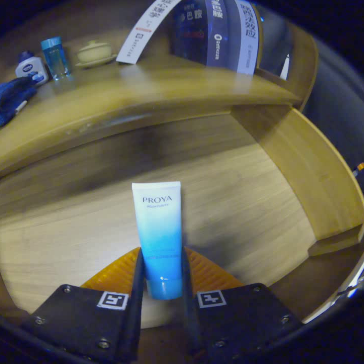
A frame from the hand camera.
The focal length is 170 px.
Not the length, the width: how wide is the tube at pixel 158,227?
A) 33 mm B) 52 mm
A
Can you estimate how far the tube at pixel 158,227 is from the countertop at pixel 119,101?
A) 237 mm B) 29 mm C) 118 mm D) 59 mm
C
